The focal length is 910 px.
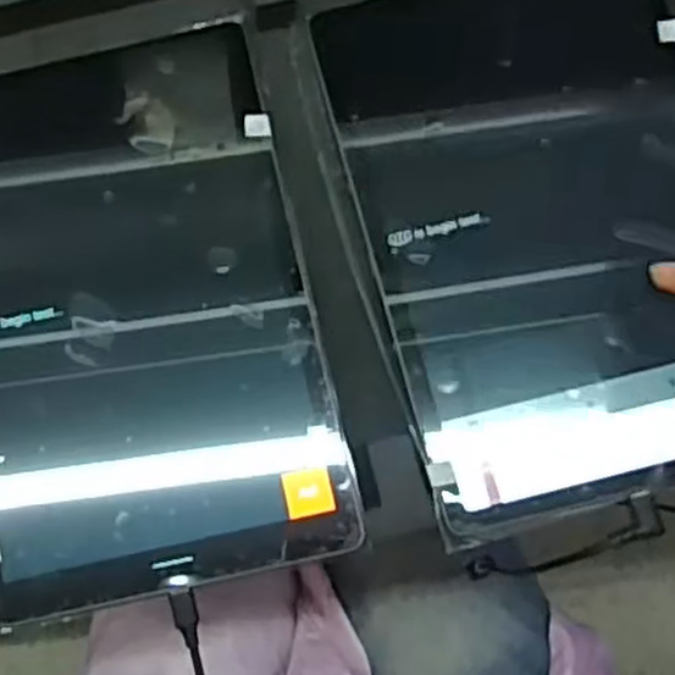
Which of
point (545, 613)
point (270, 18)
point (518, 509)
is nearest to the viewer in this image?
point (518, 509)

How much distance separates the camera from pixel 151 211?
1.376 ft

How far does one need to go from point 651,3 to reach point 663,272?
0.502ft

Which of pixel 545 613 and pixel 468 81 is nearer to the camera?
pixel 468 81

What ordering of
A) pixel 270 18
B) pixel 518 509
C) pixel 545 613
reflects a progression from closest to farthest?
pixel 518 509 < pixel 270 18 < pixel 545 613

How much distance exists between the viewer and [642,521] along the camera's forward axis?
0.400 m

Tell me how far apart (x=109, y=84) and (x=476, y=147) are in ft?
0.589

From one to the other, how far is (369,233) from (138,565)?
0.182m

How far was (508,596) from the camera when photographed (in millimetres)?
603

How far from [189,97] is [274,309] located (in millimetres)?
114

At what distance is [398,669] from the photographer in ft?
1.901

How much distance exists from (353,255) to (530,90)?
119 mm

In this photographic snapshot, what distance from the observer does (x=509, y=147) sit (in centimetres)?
43.5

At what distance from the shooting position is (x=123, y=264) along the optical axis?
16.30 inches

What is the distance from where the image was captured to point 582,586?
45.97 inches

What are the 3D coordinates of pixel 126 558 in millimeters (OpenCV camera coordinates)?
(-92, 96, 386)

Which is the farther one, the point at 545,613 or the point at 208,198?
the point at 545,613

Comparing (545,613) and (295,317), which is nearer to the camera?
(295,317)

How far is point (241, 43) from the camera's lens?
0.449m

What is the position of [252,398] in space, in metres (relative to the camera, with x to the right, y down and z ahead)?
(-0.038, 0.027, 0.404)

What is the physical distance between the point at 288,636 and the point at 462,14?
394 millimetres

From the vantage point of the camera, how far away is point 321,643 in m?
0.585

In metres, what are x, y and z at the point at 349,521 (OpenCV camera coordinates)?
(0.005, 0.080, 0.393)
